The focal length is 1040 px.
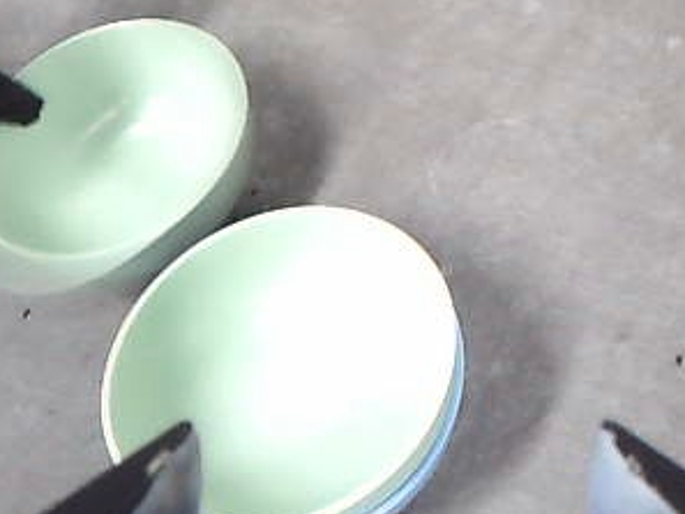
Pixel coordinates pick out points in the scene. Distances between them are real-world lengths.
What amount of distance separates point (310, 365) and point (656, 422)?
0.463 feet

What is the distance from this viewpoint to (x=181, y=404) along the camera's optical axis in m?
0.418

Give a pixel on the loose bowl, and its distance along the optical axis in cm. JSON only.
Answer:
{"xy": [104, 185], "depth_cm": 53.4}

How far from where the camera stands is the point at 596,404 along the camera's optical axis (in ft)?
1.366

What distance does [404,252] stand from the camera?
0.396 m

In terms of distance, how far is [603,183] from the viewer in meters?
0.466

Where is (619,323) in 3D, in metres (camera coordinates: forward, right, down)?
(0.431, 0.116, 0.028)

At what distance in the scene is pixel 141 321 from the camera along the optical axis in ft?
1.353

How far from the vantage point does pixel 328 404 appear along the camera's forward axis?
0.421 m

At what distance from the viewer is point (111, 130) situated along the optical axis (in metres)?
0.538

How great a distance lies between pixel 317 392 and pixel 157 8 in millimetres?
275

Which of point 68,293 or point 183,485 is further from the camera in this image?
point 68,293

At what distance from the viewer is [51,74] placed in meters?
0.515

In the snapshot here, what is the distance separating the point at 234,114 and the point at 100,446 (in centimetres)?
16.2

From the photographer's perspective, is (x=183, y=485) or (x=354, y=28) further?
(x=354, y=28)

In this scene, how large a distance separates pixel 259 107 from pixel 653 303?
0.226 m

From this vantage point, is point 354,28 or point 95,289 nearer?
point 95,289

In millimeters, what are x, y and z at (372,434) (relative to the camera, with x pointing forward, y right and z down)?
(408, 12, 70)
